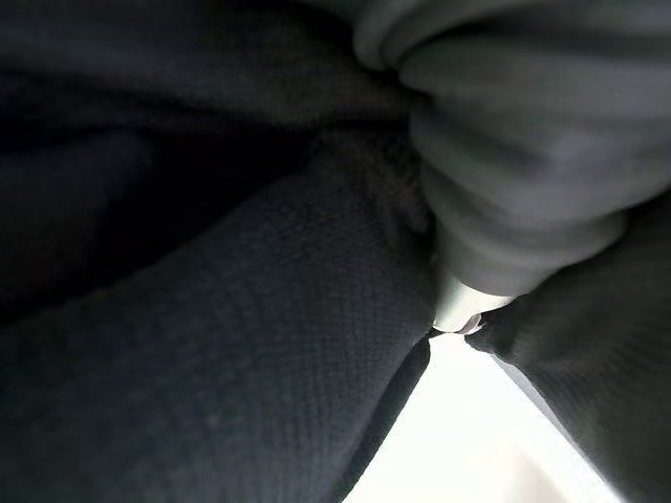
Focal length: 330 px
Prompt: How long would a straight line from the surface at column 602, row 278 to the surface at column 424, row 101 be? Report lengths in centimetres.
Response: Approximately 5.4 centimeters

Prompt: Let me know the depth of the surface at column 334, row 263. Report lengths in centimetres.
Response: Approximately 6.7 centimeters

Prompt: Is the surface at column 602, row 278 nearer the camera than the surface at column 253, row 487 is?
Response: No

